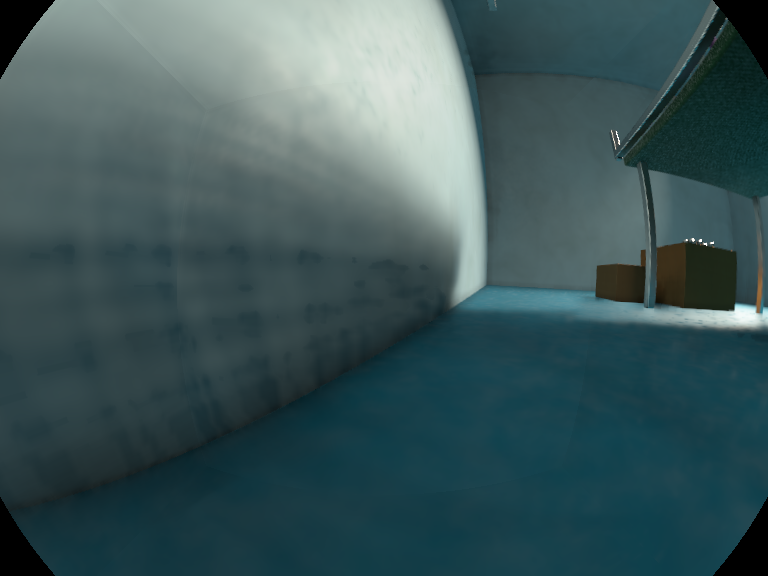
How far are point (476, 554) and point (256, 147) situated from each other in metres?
0.264

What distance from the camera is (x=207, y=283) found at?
0.134 metres

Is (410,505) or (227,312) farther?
(227,312)

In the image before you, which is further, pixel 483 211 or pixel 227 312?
pixel 483 211

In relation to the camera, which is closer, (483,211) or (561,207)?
(483,211)

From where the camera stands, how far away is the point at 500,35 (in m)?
1.728

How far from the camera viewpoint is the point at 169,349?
110mm

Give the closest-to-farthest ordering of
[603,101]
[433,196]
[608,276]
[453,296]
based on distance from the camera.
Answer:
[433,196]
[453,296]
[608,276]
[603,101]

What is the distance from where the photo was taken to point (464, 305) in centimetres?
90.6

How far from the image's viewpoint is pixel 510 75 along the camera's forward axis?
7.702 feet

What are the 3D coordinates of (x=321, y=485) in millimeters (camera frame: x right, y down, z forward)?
(-34, 106, 111)

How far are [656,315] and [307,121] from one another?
1.194 m

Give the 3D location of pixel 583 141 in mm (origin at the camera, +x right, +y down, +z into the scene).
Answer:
(2304, -1692, 2089)

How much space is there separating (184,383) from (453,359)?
0.996 feet

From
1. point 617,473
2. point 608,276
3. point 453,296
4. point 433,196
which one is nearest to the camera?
point 617,473

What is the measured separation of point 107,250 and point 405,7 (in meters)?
0.770

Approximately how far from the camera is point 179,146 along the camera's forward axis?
0.337ft

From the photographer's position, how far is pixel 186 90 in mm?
94

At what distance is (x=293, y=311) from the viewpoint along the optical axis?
0.206 meters

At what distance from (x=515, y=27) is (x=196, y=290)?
344.3cm

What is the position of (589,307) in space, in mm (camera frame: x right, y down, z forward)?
(857, 81, 864)

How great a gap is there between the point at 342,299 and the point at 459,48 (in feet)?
7.069

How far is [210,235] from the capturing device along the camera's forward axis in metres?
0.134
